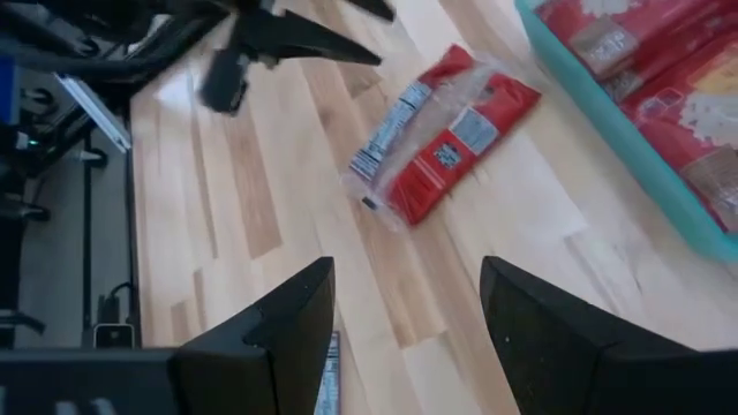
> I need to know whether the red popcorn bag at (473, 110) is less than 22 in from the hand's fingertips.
yep
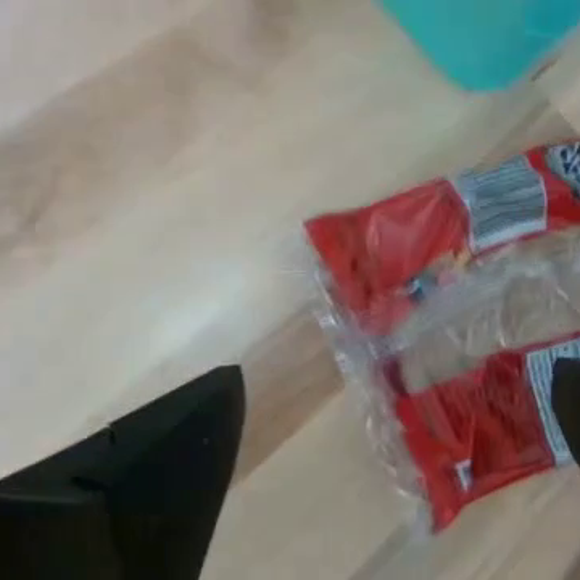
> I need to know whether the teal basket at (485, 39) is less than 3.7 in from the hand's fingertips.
nope
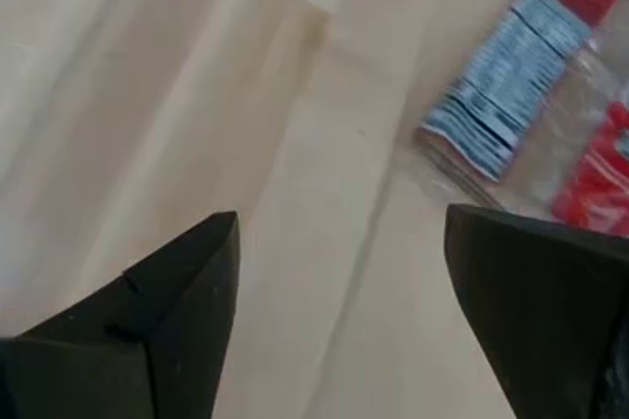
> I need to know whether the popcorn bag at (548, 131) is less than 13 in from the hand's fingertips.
yep
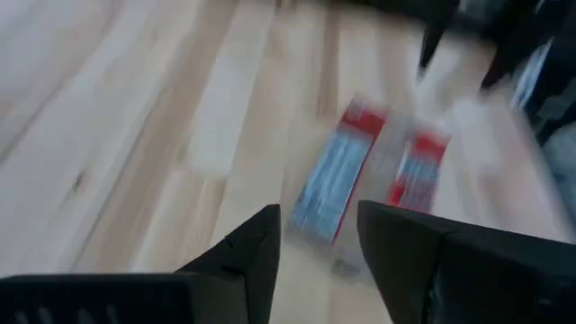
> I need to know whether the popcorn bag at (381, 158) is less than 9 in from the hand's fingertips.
yep
